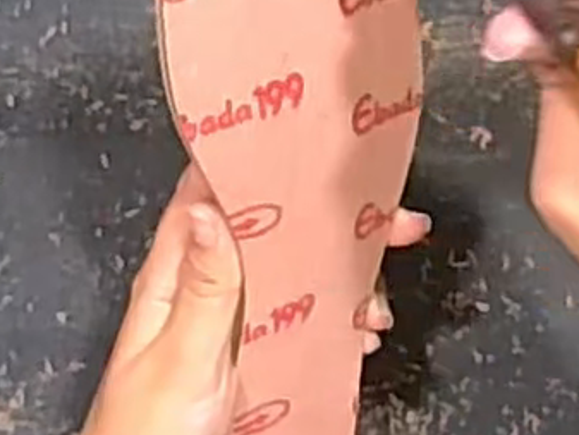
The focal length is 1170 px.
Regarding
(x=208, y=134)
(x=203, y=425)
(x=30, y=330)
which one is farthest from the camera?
(x=30, y=330)

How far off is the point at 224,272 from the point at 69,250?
6.18 inches

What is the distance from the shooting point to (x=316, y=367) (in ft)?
1.26

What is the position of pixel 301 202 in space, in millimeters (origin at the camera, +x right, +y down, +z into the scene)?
(4, -5, 347)

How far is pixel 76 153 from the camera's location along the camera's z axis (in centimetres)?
49.8

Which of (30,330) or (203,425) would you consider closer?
(203,425)

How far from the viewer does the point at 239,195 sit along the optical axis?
1.094ft

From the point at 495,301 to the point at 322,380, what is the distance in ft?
0.35

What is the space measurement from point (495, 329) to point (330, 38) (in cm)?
17.7

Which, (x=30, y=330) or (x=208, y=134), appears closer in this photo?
(x=208, y=134)

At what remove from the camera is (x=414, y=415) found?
460mm

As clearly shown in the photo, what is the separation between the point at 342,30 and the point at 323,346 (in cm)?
10.8

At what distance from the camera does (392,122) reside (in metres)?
0.36

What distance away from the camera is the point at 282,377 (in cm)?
37.8

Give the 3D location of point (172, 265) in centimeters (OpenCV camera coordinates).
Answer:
(-3.5, 1.5, 36.1)

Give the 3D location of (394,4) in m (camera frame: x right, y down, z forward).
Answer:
(0.031, -0.063, 0.344)

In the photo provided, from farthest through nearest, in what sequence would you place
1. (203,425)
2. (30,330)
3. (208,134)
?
(30,330)
(203,425)
(208,134)

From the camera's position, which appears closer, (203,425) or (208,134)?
(208,134)

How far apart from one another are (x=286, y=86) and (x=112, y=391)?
109 mm

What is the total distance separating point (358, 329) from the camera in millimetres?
389

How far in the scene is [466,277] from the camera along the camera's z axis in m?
0.47

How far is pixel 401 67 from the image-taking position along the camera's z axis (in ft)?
1.16

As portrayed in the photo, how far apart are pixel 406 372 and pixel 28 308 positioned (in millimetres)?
154
